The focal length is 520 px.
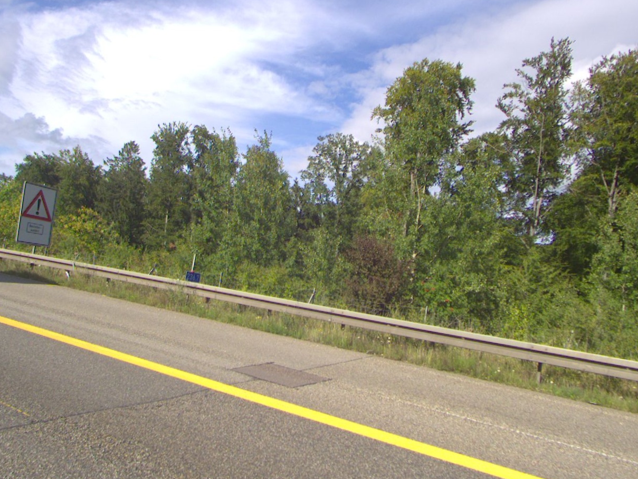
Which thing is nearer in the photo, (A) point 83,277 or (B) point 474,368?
(B) point 474,368

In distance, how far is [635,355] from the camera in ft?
35.1

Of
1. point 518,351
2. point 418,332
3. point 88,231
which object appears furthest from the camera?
point 88,231

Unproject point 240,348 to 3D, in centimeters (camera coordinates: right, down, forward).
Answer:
(-134, 179, 877)

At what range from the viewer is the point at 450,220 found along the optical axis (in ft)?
74.9

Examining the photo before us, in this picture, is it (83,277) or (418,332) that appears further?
(83,277)

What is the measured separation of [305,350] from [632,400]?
5485mm

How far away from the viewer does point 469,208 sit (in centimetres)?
2163

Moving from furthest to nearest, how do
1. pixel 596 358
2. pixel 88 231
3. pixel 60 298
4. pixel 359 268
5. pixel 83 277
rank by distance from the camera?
pixel 88 231 > pixel 359 268 > pixel 83 277 > pixel 60 298 > pixel 596 358

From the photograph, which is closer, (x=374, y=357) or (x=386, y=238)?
(x=374, y=357)

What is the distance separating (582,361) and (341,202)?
214 ft

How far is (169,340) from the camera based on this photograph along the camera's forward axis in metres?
8.57

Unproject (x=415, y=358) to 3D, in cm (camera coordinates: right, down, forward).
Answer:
(187, 225, 1023)

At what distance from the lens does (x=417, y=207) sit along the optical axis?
80.0ft

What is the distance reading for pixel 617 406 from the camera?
8.54m

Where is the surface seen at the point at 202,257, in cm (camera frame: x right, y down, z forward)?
(-665, 101, 2923)

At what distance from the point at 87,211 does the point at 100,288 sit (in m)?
22.0

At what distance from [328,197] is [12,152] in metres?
63.0

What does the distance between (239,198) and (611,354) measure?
70.0ft

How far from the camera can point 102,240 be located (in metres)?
35.7

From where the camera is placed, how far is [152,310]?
12.3 m

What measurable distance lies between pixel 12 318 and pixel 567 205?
5429 cm

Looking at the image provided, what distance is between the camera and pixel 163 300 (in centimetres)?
1345
